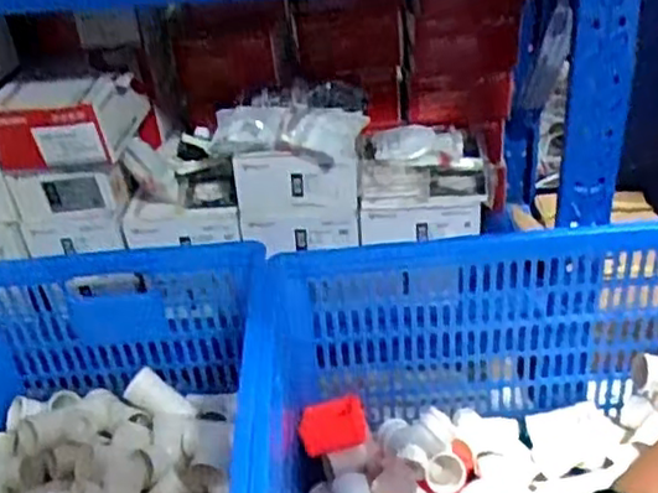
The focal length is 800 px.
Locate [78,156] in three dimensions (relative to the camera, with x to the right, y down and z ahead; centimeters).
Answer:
(-33.9, -12.2, 108.3)

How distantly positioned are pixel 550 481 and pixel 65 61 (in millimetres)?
902

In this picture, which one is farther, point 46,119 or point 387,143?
point 387,143

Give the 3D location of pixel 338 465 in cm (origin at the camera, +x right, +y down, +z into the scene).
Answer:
(1.4, 31.3, 114.5)

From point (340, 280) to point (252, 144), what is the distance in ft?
0.737

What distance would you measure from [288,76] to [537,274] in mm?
450

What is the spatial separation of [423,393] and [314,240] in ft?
1.023

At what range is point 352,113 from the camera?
1.174 meters

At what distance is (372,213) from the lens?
3.875 ft

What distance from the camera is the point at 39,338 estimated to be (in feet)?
3.735

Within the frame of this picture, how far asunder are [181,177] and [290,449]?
426 millimetres

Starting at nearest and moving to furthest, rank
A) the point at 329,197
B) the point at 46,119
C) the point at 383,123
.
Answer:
the point at 46,119, the point at 329,197, the point at 383,123

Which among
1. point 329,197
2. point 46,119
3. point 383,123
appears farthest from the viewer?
point 383,123

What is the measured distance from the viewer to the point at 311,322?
1.163m

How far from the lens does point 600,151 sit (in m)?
1.062

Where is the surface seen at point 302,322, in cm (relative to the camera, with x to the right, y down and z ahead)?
(-3.8, 11.1, 116.3)

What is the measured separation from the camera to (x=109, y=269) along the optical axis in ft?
3.627

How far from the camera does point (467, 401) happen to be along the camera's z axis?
1315 millimetres

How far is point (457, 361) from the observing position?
1234 mm

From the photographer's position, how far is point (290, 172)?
1123 mm

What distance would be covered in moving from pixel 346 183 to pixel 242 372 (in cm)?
32.4

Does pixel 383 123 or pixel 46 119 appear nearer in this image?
pixel 46 119

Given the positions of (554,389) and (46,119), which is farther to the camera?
(554,389)
